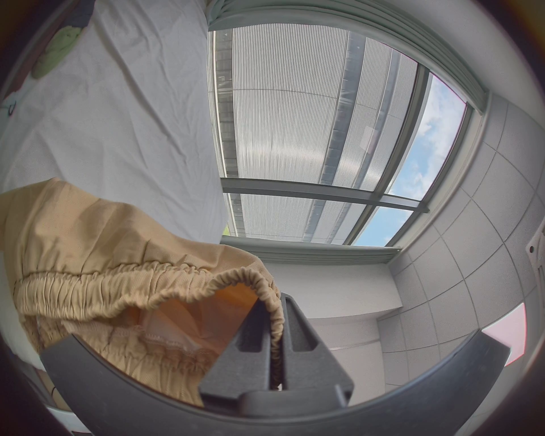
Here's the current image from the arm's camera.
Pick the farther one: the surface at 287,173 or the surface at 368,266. The surface at 368,266.
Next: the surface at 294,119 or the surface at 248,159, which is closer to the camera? The surface at 294,119.
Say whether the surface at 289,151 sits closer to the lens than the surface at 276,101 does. No.
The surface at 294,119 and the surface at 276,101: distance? 7.8 inches.
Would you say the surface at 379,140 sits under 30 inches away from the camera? No.
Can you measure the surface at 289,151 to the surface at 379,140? 32.4 inches.
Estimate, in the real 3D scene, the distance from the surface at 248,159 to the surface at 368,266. 91.1 inches.
